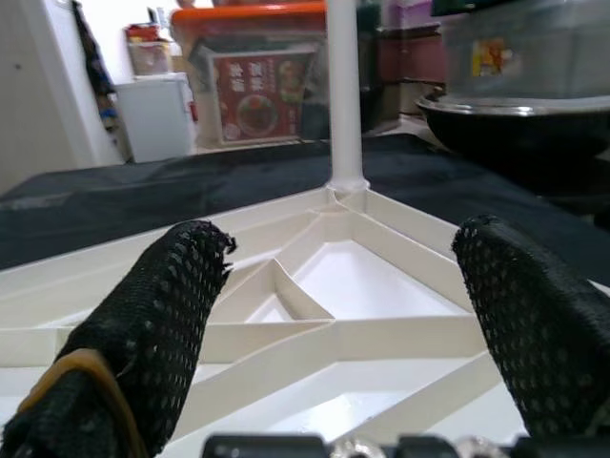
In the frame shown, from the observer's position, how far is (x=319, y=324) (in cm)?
22.2

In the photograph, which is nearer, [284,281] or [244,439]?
[244,439]

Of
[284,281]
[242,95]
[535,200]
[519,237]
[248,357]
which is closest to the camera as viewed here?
[519,237]

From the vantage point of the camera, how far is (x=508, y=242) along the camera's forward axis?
0.262ft

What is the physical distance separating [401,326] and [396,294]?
0.079 meters

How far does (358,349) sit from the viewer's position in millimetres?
222

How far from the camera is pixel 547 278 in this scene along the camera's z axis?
68mm

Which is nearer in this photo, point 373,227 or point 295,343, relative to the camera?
point 295,343

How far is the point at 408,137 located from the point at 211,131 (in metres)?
0.438

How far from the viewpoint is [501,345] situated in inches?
3.08

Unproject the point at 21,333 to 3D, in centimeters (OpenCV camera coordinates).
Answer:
(-18.0, 6.9, 24.2)

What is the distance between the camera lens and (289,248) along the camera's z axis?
328 mm

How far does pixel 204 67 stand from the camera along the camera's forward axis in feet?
2.712

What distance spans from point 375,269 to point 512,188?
0.911 feet

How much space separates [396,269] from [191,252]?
0.270 metres

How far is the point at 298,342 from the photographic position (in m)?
0.214

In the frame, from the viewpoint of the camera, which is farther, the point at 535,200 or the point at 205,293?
the point at 535,200

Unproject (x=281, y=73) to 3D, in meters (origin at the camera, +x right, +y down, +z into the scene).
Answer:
(-0.050, -0.330, 0.830)

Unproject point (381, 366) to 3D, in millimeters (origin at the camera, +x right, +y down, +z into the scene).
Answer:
(44, 80, 215)

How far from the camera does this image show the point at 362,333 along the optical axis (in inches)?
8.70

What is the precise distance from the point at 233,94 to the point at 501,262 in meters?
0.830

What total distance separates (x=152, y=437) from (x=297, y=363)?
15.7 cm

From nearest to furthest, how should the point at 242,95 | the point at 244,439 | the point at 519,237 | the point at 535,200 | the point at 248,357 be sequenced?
the point at 244,439
the point at 519,237
the point at 248,357
the point at 535,200
the point at 242,95
